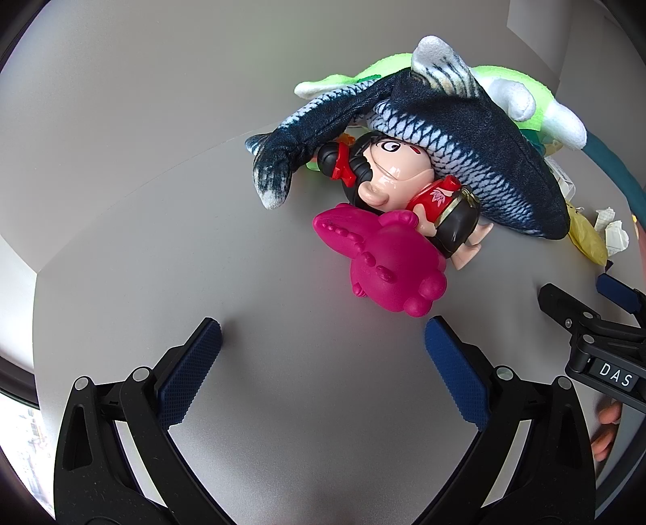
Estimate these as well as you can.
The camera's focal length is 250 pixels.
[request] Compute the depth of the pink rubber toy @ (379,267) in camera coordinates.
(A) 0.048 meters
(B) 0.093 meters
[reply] B
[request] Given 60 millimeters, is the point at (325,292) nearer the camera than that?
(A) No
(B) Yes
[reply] A
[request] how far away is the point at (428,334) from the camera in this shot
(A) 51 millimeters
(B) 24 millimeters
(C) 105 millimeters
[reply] C
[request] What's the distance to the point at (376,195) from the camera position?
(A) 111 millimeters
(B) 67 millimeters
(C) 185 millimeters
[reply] A
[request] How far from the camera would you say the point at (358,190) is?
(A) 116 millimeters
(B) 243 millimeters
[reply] A
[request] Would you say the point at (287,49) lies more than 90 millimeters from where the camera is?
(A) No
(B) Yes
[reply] B
